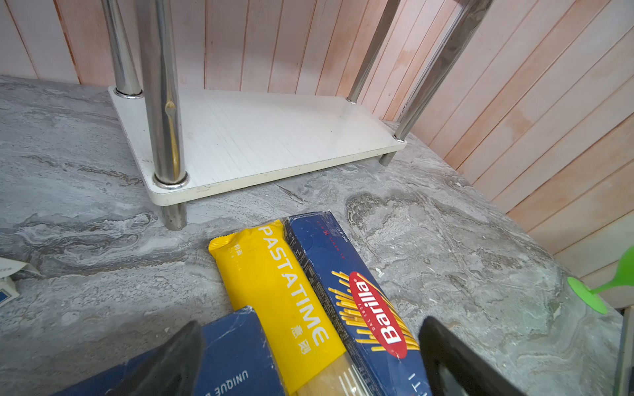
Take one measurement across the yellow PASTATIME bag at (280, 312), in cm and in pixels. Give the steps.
Real span ≈ 14.5 cm
Opposite edges: (240, 232), (313, 376)
Apparent span = sqrt((313 - 240)^2 + (376 - 232)^2) = 161 px
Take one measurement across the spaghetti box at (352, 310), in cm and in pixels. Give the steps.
Real span ≈ 6.3 cm
Opposite edges: (332, 321), (383, 293)
Apparent span = sqrt((383 - 332)^2 + (321 - 293)^2) = 58 px
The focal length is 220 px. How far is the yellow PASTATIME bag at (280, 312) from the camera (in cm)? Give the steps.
Depth = focal length * real span / apparent span = 220 * 14.5 / 161 = 19.8 cm
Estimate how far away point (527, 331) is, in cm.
33.5
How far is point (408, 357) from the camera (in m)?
0.20
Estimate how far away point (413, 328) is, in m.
0.27
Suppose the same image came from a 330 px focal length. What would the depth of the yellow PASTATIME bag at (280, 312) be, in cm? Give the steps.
Depth = focal length * real span / apparent span = 330 * 14.5 / 161 = 29.7 cm
